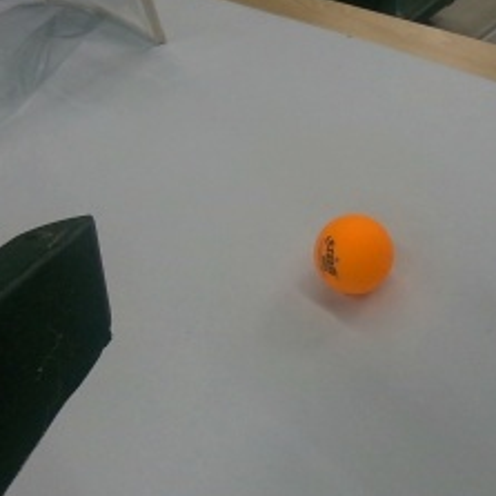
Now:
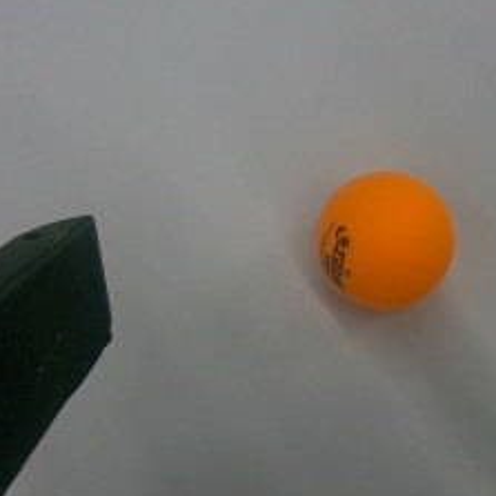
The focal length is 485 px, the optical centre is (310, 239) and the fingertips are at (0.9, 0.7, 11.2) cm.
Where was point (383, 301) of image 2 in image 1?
[360, 283]
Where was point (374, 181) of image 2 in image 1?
[346, 216]
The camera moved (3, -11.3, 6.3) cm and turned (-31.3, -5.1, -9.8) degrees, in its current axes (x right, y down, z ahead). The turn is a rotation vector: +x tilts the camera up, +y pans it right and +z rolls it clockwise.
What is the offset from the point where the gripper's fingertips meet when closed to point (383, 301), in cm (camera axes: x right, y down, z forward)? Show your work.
Match in image 1: (360, 283)
Lens distortion: small
With the camera's turn undone = (360, 283) rotated by (31.3, 5.1, 9.8) degrees = (428, 15)
Disparity in y = 15 - 301 = -286 px
Pixels from centre = 15 - 239 = -224 px
Depth = (focal length · move down - pixels from centre · move ahead) / disparity = (485 · (-11.3) - (-224) · 6.3) / (-286) = (-5480.5 - (-1411.2)) / (-286) = -4069.3 / (-286) = 14.2 cm
Right of the camera = (x - centre x) · depth / focal length = (383 - 310) · 14.2 / 485 = 2.1 cm
Down from the camera = (y - centre y) · depth / focal length = (301 - 239) · 14.2 / 485 = 1.8 cm
Offset = (right, down, depth) - fingertips = (2.1, 1.8, 14.2) - (0.9, 0.7, 11.2) = (1.2, 1.1, 3.0) cm
Between the fingers? no
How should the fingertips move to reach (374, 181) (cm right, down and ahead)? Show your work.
Match in image 1: (346, 216)
Lens distortion: small
With the camera's turn undone = (346, 216) rotated by (31.3, 5.1, 9.8) degrees = (433, -76)
Disparity in y = -76 - 181 = -257 px
Pixels from centre = -76 - 239 = -315 px
Depth = (focal length · move down - pixels from centre · move ahead) / disparity = (485 · (-11.3) - (-315) · 6.3) / (-257) = (-5480.5 - (-1984.5)) / (-257) = -3496 / (-257) = 13.6 cm
Right of the camera = (x - centre x) · depth / focal length = (374 - 310) · 13.6 / 485 = 1.8 cm
Down from the camera = (y - centre y) · depth / focal length = (181 - 239) · 13.6 / 485 = -1.6 cm
Offset = (right, down, depth) - fingertips = (1.8, -1.6, 13.6) - (0.9, 0.7, 11.2) = (0.9, -2.3, 2.4) cm
Between the fingers? no
